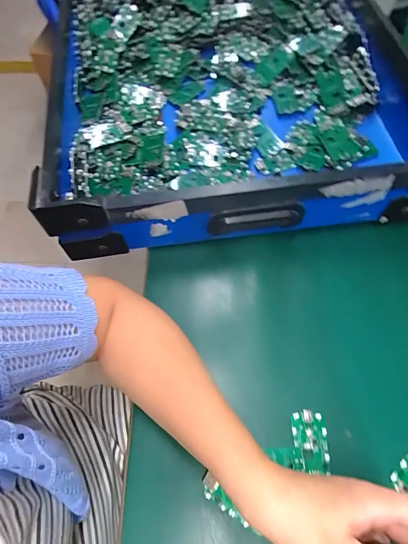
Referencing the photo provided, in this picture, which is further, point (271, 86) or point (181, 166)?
point (271, 86)

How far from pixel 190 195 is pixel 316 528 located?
279mm

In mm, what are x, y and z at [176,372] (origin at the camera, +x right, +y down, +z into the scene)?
(-22, 81, 253)

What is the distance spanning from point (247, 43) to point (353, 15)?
164 millimetres

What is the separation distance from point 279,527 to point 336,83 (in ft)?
1.804

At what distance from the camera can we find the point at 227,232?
0.389 metres

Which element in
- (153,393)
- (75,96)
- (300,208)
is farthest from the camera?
(75,96)

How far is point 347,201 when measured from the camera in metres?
0.372

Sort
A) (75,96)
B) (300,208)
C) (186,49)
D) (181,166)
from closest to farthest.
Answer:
(300,208), (181,166), (75,96), (186,49)

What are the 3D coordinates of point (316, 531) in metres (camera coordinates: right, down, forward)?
(0.065, 0.151, 0.180)

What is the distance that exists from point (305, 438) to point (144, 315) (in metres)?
0.188

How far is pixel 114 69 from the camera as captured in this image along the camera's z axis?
0.546 m

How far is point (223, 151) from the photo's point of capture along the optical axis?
46.6cm

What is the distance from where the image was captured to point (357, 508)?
0.186m

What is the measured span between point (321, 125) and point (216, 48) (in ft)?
0.808

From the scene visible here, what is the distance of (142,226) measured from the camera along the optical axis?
36.0cm

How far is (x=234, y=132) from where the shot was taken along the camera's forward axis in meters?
0.476

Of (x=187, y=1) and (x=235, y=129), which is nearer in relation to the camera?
(x=235, y=129)

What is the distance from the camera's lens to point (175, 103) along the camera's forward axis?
20.97 inches

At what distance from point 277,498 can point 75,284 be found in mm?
203

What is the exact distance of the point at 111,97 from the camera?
52.7 centimetres

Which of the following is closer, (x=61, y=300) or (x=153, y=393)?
(x=61, y=300)

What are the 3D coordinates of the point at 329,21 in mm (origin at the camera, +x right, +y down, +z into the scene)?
(196, -389, 569)
